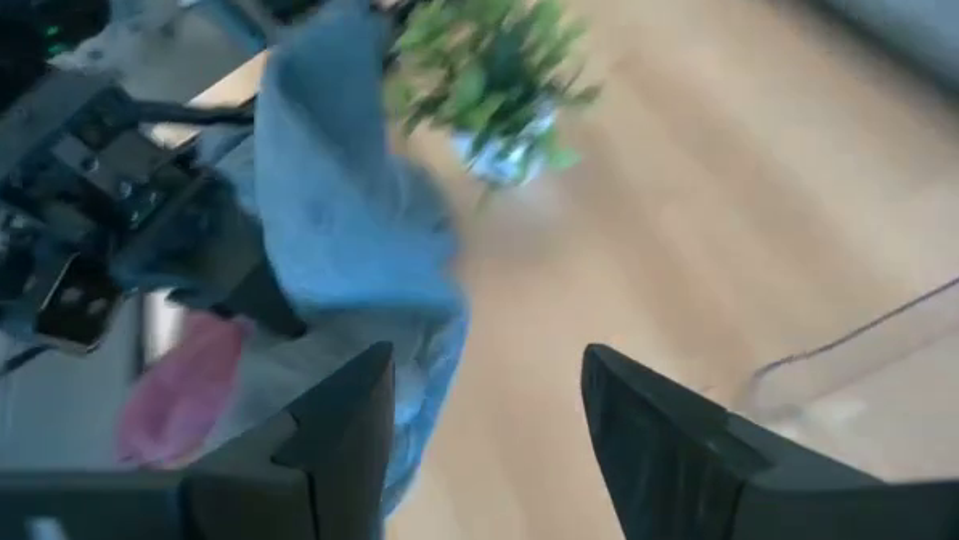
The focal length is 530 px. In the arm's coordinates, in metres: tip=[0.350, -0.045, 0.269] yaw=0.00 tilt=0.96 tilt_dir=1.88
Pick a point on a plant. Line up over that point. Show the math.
Plant: pixel (493, 81)
Where the gripper would land: (640, 525)
Offset right in the image ≈ -0.039 m
Offset up in the image ≈ 0.296 m
Image right, in the arm's axes = (cos(yaw), sin(yaw)) = (cos(0.00), sin(0.00)) = (1.000, 0.000)
Image up, in the arm's axes = (-sin(yaw), cos(yaw)) = (0.000, 1.000)
Move = offset right · image right + offset up · image up = -0.039 · (1.000, 0.000) + 0.296 · (0.000, 1.000) = (-0.039, 0.296) m
Target = tip + move = (0.350, -0.045) + (-0.039, 0.296) = (0.311, 0.251) m
Length of the move = √((-0.039)² + 0.296²) = 0.299 m
Lined up before moving (within 0.02 m)? 0.299 ≥ 0.02, so no
